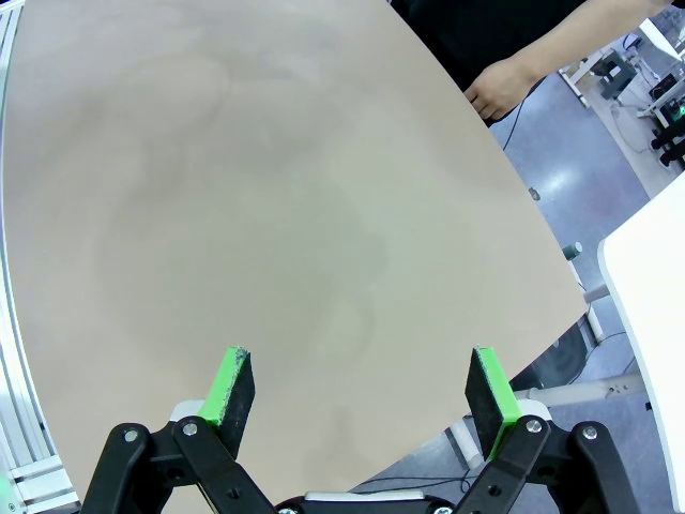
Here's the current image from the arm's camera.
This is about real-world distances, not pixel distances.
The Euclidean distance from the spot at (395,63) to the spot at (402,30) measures 101 millimetres.
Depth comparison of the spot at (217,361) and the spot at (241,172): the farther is the spot at (241,172).
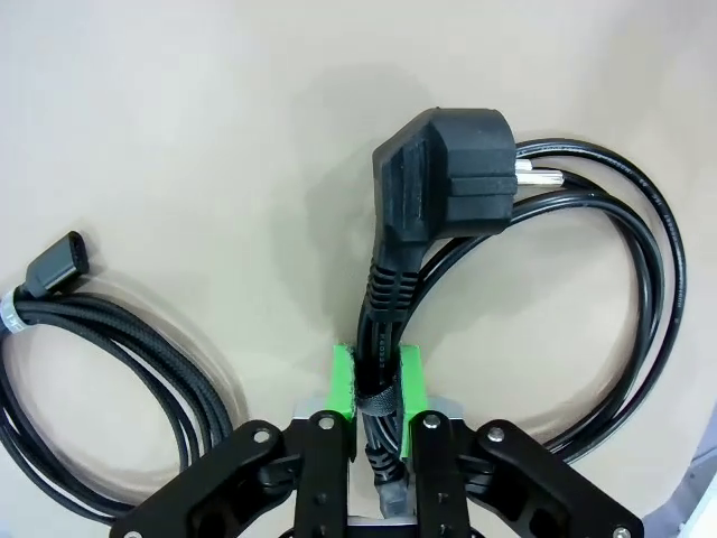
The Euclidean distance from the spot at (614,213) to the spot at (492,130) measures 73 millimetres.
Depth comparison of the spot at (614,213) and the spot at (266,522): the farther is the spot at (266,522).
